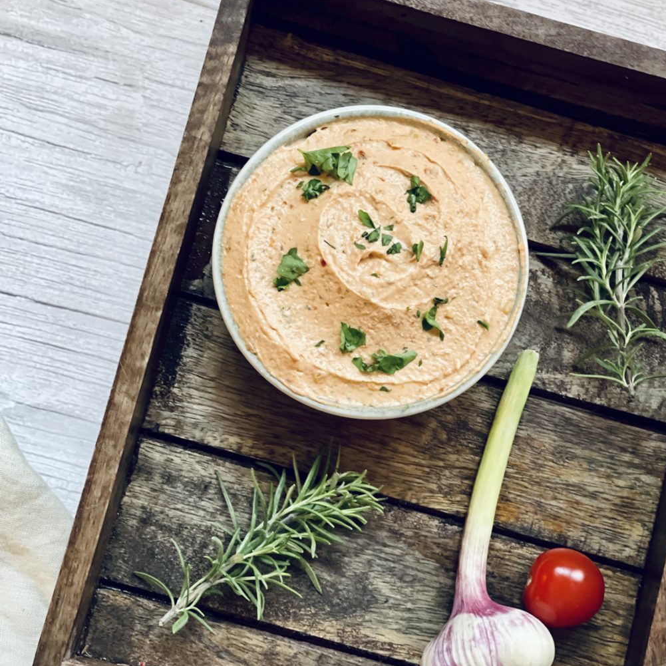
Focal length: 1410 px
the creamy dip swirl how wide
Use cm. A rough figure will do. 13
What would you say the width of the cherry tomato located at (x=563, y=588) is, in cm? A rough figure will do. 3
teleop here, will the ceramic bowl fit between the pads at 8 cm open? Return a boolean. False
